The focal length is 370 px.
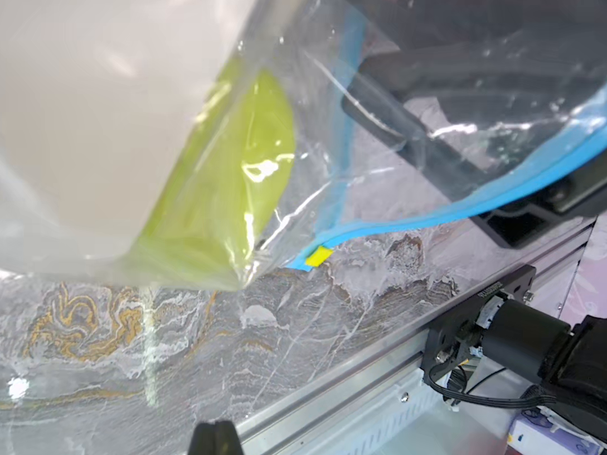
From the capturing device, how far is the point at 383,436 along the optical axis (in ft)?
1.303

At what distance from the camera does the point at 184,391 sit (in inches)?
7.70

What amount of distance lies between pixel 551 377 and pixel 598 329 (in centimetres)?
5.3

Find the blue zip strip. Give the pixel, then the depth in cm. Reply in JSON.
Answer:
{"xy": [553, 170], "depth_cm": 12.1}

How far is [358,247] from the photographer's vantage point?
264 millimetres

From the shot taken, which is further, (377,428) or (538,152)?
(377,428)

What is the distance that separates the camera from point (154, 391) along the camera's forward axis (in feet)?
0.592

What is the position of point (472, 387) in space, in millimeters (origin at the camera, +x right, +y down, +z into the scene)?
(195, 181, 513)

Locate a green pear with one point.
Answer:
[222, 187]

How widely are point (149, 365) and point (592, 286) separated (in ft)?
2.353

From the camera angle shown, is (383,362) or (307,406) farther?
(383,362)

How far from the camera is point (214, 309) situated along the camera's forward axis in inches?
7.57

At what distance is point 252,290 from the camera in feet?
0.681

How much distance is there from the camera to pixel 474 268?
41.3 cm

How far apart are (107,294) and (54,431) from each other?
0.065 meters

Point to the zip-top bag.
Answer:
(494, 72)

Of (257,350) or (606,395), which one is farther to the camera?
(606,395)

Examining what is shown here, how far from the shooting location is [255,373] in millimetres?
233

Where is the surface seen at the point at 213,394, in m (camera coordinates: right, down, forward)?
(-0.053, 0.091, 0.212)

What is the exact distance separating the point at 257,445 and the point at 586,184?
0.230 metres
